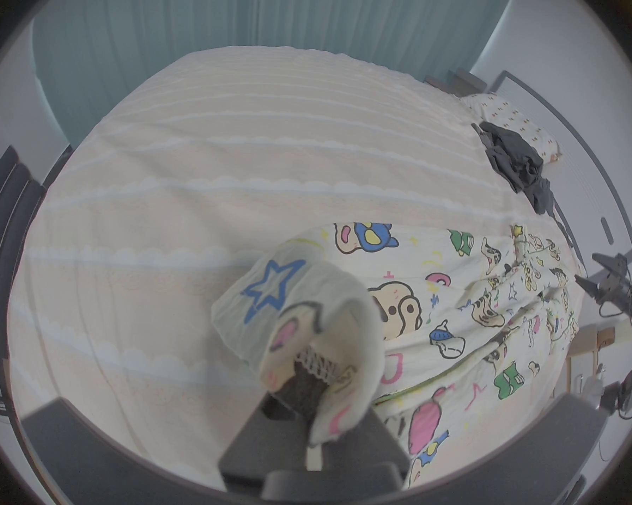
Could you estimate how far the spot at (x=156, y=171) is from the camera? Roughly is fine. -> 15 cm
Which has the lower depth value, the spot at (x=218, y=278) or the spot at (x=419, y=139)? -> the spot at (x=218, y=278)
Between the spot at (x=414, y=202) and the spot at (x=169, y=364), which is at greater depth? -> the spot at (x=414, y=202)
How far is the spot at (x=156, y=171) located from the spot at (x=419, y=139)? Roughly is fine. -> 40 cm
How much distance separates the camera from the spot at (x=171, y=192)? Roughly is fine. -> 14 cm
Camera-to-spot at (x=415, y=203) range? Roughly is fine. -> 19 cm
